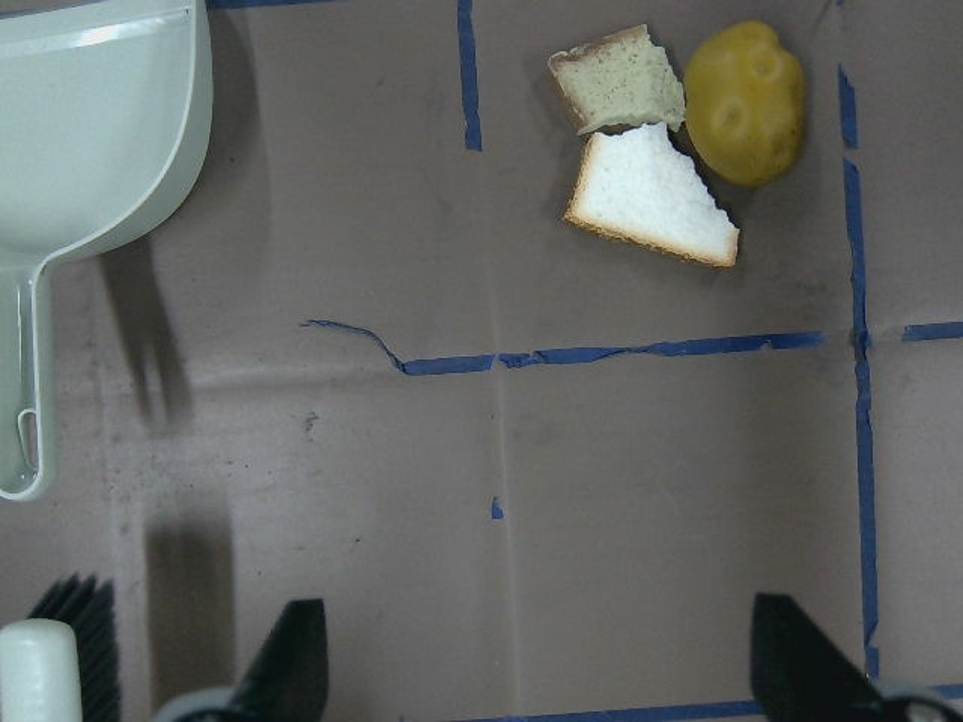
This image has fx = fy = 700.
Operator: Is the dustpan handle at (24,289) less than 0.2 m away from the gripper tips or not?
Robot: no
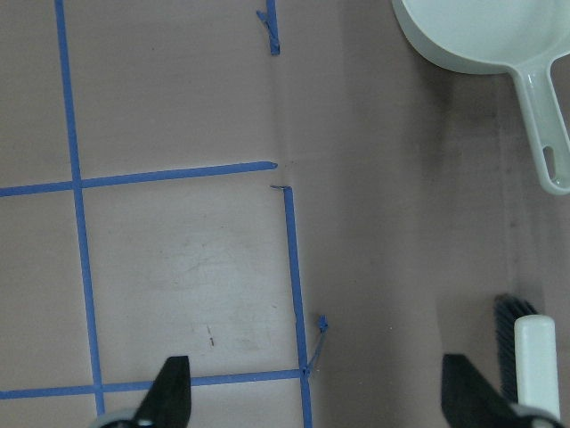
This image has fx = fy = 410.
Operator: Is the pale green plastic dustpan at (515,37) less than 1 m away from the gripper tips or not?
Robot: yes
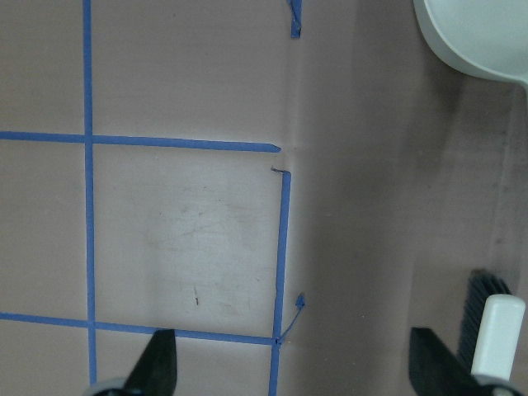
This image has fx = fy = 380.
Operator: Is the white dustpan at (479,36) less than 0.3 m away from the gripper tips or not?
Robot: no
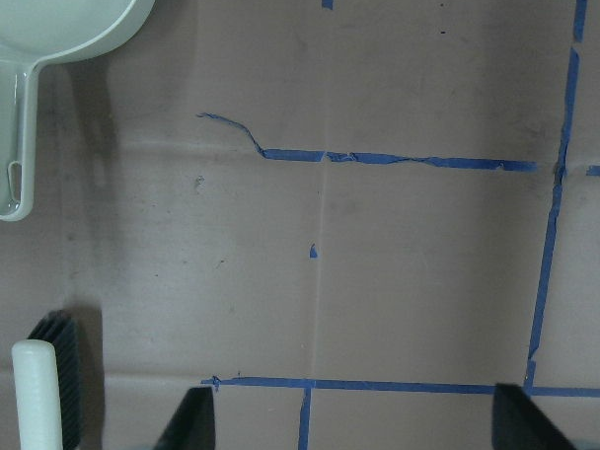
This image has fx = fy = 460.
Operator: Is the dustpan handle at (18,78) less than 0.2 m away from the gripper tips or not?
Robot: no
